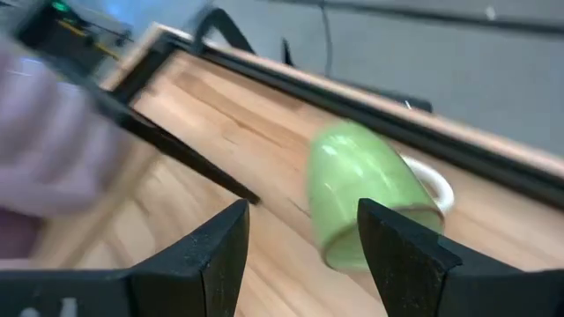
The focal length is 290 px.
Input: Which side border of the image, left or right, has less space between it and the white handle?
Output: right
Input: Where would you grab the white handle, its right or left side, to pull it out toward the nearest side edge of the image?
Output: right
